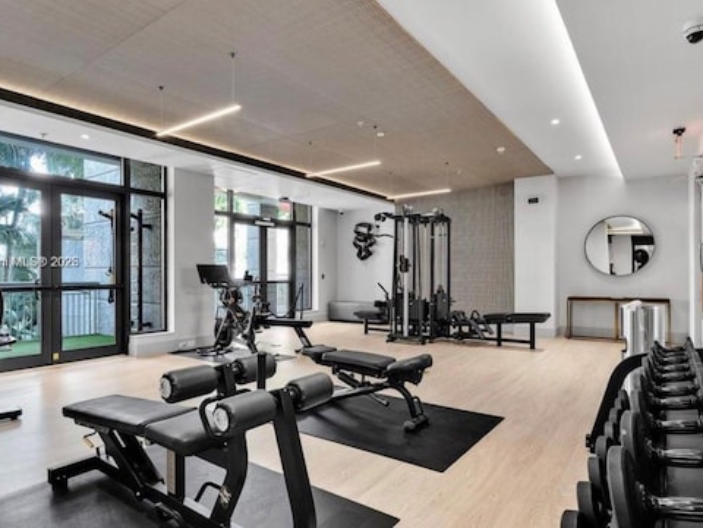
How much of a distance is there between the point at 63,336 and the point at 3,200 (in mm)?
1813

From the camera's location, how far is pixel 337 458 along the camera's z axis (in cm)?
291

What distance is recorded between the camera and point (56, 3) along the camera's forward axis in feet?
10.4

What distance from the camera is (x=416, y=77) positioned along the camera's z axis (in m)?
4.25

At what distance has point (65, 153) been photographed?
19.6 feet

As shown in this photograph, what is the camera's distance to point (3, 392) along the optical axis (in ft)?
14.7

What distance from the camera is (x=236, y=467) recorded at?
1.90 m

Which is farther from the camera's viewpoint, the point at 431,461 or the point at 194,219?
the point at 194,219

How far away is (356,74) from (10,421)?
164 inches

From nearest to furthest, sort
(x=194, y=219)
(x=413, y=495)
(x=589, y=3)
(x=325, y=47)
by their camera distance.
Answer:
(x=413, y=495)
(x=589, y=3)
(x=325, y=47)
(x=194, y=219)

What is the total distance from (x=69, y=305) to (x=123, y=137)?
2.36 m

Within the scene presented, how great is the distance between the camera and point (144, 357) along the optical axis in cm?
630

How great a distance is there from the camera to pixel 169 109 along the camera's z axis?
5.20 meters

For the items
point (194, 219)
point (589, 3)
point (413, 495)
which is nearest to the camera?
point (413, 495)

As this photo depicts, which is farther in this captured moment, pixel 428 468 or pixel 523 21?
pixel 523 21

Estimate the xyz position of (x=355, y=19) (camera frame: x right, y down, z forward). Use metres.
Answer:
(0.03, -1.81, 3.33)

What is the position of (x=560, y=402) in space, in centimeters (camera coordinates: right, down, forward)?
(191, 126, 404)

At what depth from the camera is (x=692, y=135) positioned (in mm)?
5324

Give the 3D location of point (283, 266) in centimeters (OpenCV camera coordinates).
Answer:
(-152, 5, 1009)

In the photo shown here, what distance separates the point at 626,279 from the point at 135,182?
8.16 meters

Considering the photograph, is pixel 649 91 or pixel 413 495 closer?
pixel 413 495

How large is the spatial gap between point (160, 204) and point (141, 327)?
1.88 metres

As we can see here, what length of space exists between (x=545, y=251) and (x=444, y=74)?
4925 mm
